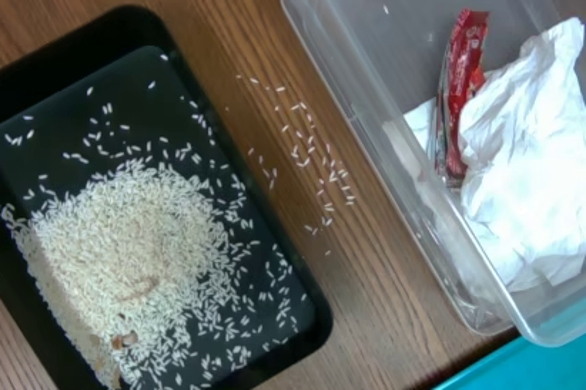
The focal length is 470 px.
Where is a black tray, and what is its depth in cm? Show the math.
Position in the image: (126, 40)
Edges: (3, 300), (241, 159)
Apparent size = sqrt((241 - 3)**2 + (300 - 159)**2) = 277 px
True size ~ 19.4 cm
Distance from the camera = focal length * true size / apparent size = 470 * 19.4 / 277 = 32.9 cm
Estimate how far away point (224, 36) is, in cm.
35.2
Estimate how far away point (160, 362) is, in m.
0.349
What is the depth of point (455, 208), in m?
0.273
